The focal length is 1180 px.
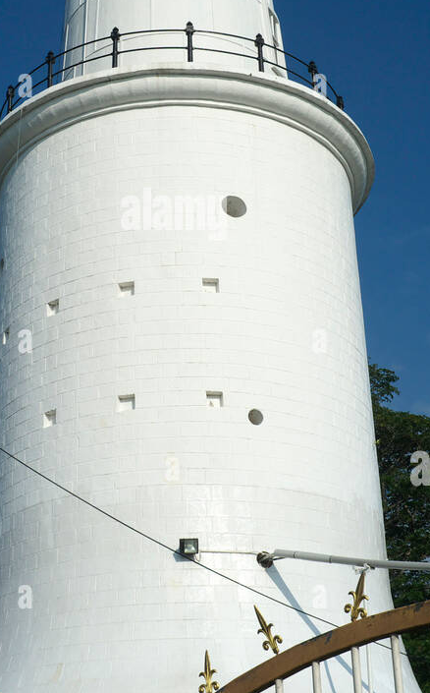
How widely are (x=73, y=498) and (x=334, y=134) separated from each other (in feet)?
27.2

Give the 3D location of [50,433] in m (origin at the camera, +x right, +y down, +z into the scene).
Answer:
(-2.66, 1.39, 19.15)

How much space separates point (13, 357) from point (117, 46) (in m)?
6.01

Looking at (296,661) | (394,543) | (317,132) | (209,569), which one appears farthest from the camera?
(394,543)

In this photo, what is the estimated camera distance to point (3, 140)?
71.6ft

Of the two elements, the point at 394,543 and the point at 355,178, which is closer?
the point at 355,178

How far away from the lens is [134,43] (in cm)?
2181

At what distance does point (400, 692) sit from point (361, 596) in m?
10.4

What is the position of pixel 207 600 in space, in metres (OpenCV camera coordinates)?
(-0.11, 3.65, 17.44)

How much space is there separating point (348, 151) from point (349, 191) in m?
1.05

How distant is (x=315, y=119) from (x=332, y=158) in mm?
1014

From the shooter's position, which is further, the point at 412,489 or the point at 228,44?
the point at 412,489

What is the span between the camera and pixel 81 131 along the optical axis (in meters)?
20.6

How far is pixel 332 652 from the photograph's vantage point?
5820mm

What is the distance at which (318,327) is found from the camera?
66.0 ft

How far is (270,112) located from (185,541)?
7.74m

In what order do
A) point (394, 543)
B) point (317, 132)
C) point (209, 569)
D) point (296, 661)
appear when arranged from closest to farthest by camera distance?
point (296, 661) < point (209, 569) < point (317, 132) < point (394, 543)

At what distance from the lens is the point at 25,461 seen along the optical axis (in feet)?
63.8

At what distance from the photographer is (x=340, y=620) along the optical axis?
18.2 meters

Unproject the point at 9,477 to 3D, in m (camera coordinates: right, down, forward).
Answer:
(-3.42, 2.16, 19.76)

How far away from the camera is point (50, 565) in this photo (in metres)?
18.5

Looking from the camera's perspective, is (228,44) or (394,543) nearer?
(228,44)

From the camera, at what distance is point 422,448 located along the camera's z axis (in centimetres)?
3542
